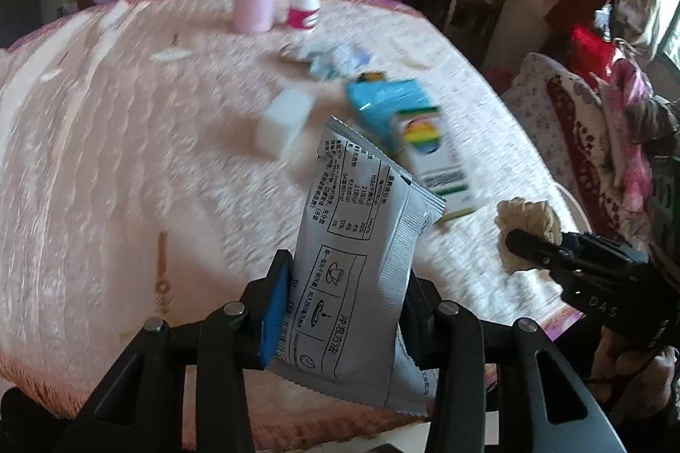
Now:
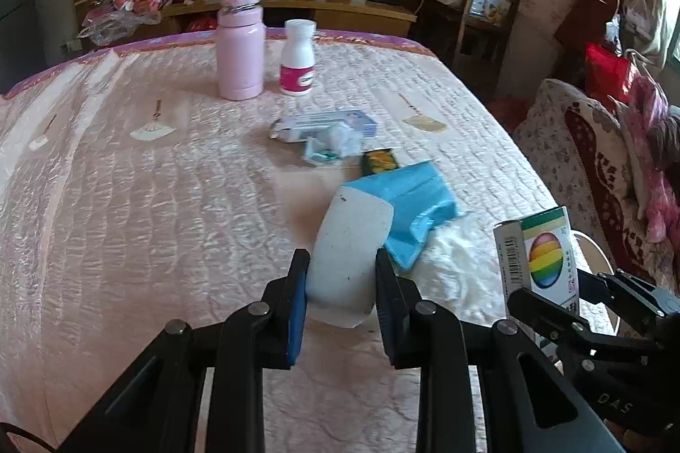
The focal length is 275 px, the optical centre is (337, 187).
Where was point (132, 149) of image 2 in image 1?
[154, 66]
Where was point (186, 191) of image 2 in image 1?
[207, 92]
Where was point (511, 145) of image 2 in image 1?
[489, 92]
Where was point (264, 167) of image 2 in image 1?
[276, 78]
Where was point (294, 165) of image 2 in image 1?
[301, 79]
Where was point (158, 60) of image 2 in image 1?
[171, 5]
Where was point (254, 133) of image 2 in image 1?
[267, 54]
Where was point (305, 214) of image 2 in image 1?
[312, 112]
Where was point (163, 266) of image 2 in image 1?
[184, 145]
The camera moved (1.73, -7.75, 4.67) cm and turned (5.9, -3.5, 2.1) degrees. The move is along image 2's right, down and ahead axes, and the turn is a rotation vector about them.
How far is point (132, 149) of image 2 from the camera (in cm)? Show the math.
Match in image 1: (154, 66)
Lens distortion: too large to triangulate
Estimated depth ≈ 27.1 cm
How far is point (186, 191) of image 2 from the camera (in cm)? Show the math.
Match in image 1: (207, 92)
Lens distortion: too large to triangulate
Estimated depth ≈ 24.7 cm
